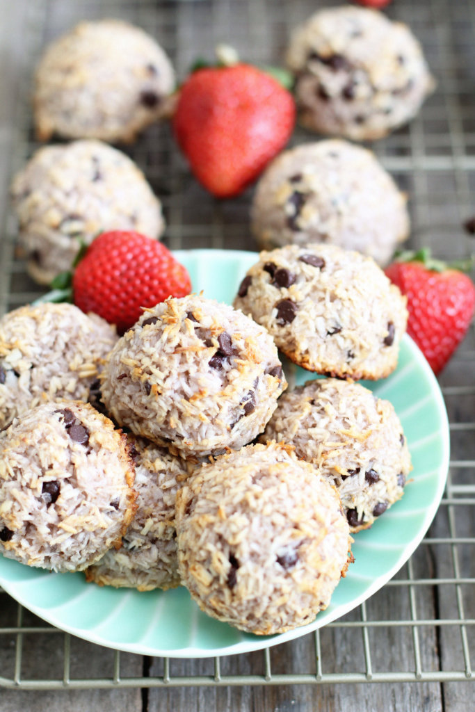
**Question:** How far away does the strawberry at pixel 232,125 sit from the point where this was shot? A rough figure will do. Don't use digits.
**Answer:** thirty-six centimetres

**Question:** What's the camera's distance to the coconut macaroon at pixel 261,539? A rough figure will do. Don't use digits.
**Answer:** twenty-five centimetres

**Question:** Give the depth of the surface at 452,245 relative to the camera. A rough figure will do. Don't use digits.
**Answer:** thirty-nine centimetres

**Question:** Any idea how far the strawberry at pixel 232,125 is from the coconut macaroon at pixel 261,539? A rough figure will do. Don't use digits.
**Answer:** seventeen centimetres

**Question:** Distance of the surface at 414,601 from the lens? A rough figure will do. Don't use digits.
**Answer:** thirty-two centimetres

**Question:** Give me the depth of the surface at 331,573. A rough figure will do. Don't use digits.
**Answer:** twenty-five centimetres

